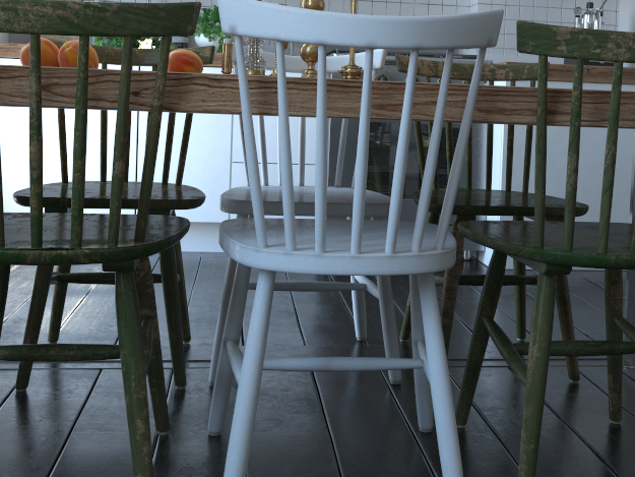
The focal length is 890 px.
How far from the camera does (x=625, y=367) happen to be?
236 centimetres

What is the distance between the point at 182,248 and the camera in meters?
4.02

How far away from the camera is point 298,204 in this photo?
2139mm

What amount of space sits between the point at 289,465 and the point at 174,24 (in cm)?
85

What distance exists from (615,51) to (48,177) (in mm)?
2940

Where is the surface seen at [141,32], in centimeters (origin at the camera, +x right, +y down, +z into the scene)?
(-26, -31, 133)

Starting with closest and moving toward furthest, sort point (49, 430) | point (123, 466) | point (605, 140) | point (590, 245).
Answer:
1. point (590, 245)
2. point (123, 466)
3. point (49, 430)
4. point (605, 140)

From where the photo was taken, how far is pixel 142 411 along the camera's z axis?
1.49 m

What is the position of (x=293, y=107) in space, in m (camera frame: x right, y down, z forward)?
(-0.04, -0.21, 1.44)

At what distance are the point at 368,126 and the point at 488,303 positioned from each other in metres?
0.64

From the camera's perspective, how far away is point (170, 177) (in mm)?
3895

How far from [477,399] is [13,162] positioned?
247 cm

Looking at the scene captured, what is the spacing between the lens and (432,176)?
4.66 feet

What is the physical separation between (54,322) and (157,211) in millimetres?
570

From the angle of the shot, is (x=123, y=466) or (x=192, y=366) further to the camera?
(x=192, y=366)

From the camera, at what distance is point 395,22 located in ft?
4.27

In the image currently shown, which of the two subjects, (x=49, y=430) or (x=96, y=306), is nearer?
(x=49, y=430)

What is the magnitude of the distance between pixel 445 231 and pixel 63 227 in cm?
67

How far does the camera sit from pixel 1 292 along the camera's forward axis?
68.6 inches

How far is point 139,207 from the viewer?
57.4 inches

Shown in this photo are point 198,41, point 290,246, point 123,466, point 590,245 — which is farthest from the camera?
point 198,41

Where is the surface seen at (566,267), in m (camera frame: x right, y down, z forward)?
(0.43, 0.05, 1.55)

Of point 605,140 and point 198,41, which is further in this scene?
point 198,41
